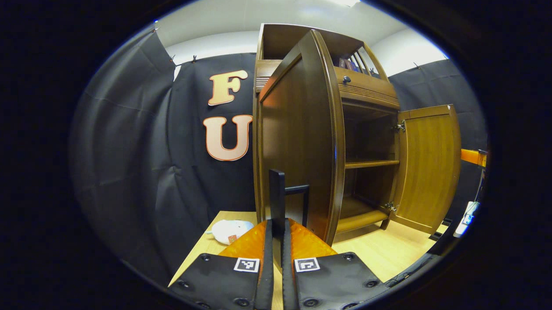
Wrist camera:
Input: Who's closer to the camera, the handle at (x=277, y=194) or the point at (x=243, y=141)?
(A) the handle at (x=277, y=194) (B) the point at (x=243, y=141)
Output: A
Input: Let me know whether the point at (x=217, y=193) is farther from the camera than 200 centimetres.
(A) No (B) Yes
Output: A
